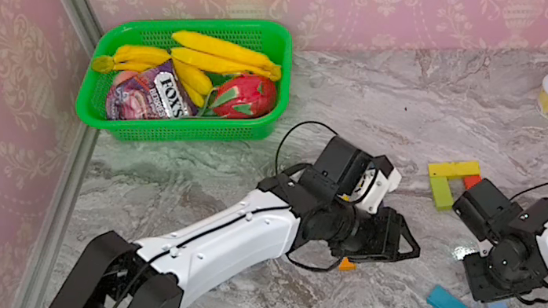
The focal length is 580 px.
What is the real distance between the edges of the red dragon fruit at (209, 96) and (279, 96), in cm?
12.7
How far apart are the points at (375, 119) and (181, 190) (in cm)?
38.2
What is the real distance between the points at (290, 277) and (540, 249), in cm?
43.4
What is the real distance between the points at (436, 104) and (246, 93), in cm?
37.2
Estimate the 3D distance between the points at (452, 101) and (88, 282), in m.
0.812
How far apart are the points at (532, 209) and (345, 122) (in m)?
0.504
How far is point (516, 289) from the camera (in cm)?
78.1
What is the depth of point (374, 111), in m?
1.151
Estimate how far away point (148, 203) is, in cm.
101.7
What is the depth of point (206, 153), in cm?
107.7
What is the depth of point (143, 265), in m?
0.488
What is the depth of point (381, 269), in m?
0.936
